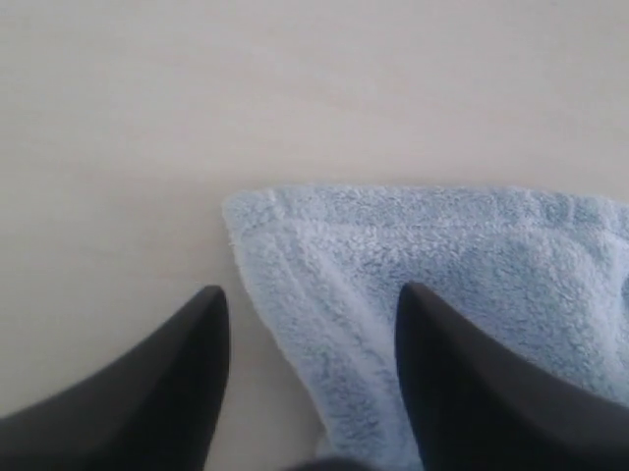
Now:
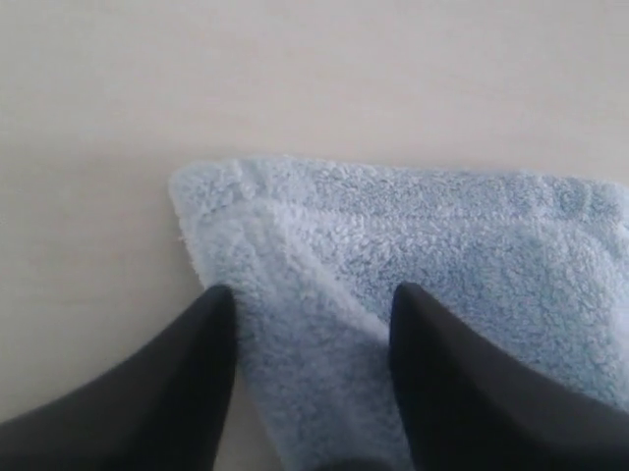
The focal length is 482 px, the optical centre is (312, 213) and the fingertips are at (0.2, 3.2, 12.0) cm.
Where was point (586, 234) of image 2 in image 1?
[570, 239]
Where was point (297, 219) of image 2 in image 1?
[319, 232]
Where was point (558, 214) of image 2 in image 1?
[545, 223]
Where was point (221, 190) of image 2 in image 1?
[259, 212]
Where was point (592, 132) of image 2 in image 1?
[588, 150]
